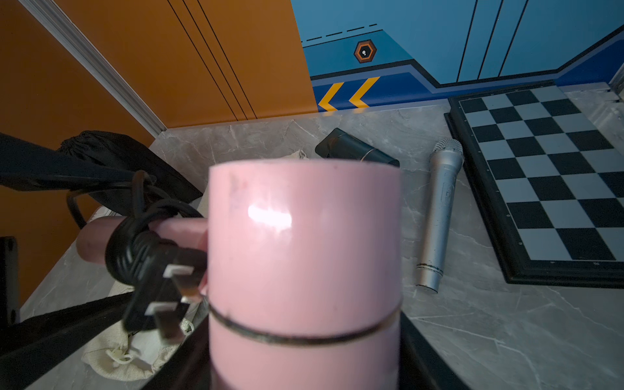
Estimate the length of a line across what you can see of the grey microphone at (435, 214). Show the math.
Physical size ≈ 22.4 cm
Endpoints: (423, 286), (450, 138)
Size in pixels = √((450 - 423)² + (286 - 138)²) = 150 px
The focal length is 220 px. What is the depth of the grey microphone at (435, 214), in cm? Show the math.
Distance from the camera = focal length · physical size / size in pixels = 220 · 22.4 / 150 = 32.9 cm
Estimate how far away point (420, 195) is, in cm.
36.7
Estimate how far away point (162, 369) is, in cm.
6.3
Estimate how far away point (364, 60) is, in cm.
48.6
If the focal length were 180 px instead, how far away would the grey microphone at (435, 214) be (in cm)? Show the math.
Distance from the camera = focal length · physical size / size in pixels = 180 · 22.4 / 150 = 26.9 cm
